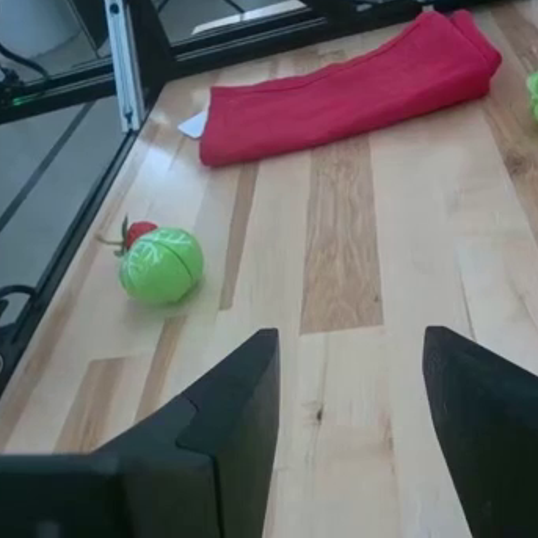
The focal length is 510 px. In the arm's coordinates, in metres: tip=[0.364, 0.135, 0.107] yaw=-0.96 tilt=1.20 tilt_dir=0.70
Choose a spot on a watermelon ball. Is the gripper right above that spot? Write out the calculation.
Watermelon ball: pixel (162, 262)
Going straight down, the gripper lands: below the picture
Gap right in the picture ≈ -0.118 m
Gap up in the picture ≈ 0.151 m
Picture right, in the arm's axes = (cos(yaw), sin(yaw)) = (cos(-0.96), sin(-0.96)) = (0.574, -0.819)
Picture up, in the arm's axes = (-sin(yaw), cos(yaw)) = (0.819, 0.574)
Move = gap right × picture right + gap up × picture up = -0.118 × (0.574, -0.819) + 0.151 × (0.819, 0.574) = (0.056, 0.183) m
New position = tip + move = (0.364, 0.135) + (0.056, 0.183) = (0.420, 0.318) m
Length of the move = √(0.056² + 0.183²) = 0.191 m
Lined up (within 0.02 m)? 0.191 ≥ 0.02, so no
